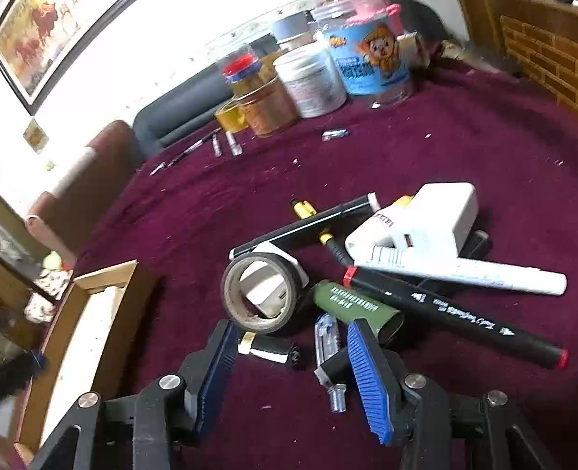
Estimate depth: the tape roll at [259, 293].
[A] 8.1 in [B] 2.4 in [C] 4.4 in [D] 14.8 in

A

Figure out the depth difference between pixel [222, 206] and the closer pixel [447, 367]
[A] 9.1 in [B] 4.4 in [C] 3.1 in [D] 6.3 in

A

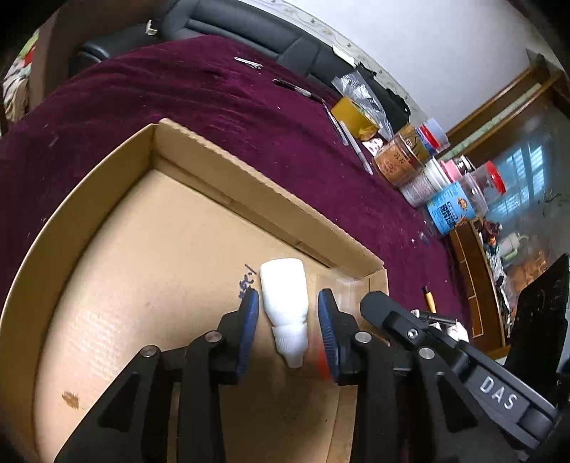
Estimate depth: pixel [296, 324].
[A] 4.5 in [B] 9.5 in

A

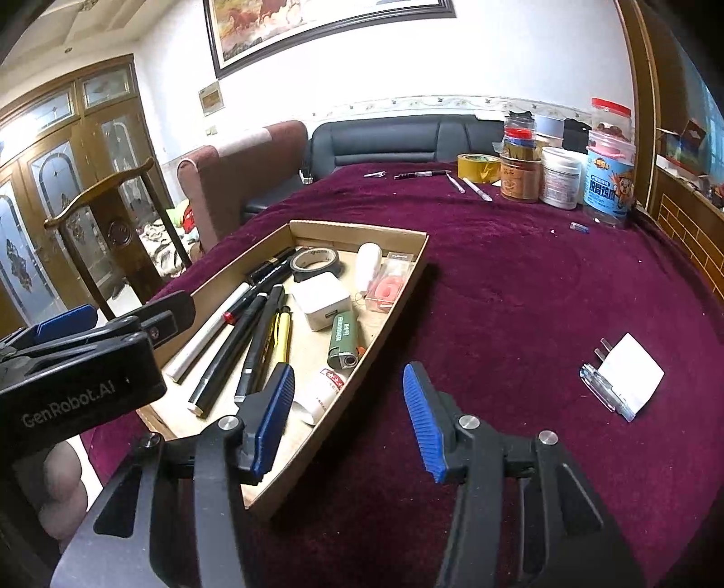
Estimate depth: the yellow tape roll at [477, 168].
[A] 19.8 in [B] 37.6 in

A

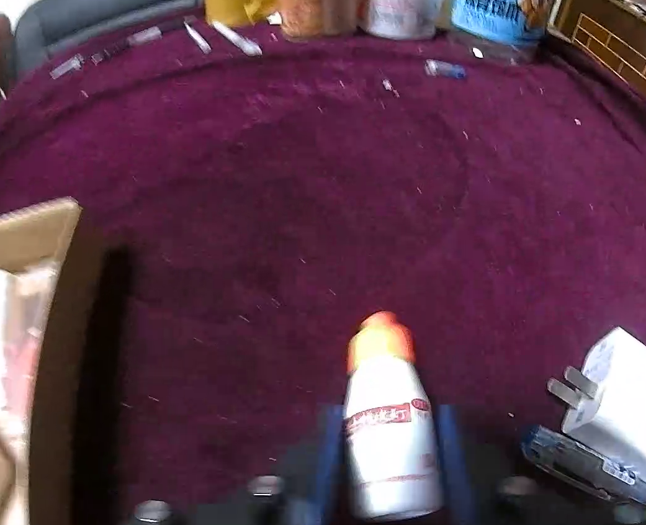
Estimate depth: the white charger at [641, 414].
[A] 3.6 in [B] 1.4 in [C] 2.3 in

A

